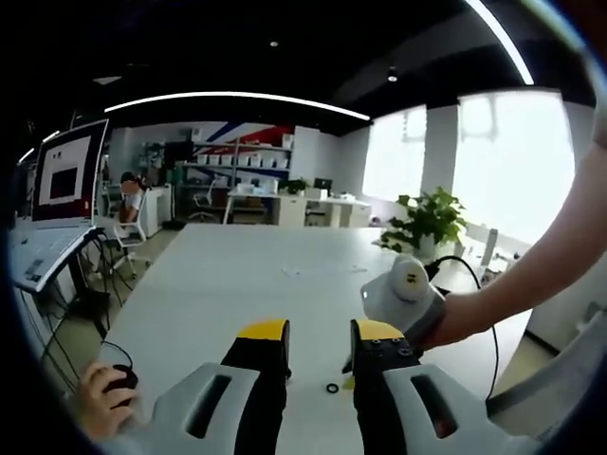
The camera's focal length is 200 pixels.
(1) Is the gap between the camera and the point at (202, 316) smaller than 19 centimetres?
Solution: no
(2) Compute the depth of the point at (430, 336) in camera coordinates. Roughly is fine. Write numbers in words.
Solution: seventeen centimetres
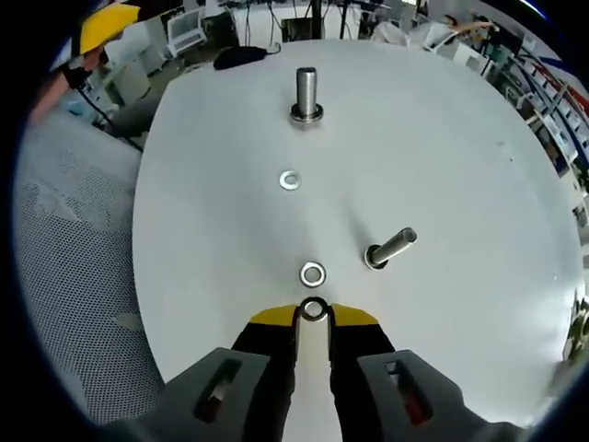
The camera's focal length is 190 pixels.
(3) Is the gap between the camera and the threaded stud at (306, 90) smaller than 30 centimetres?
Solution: yes
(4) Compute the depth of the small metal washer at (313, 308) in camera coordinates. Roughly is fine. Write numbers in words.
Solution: thirteen centimetres
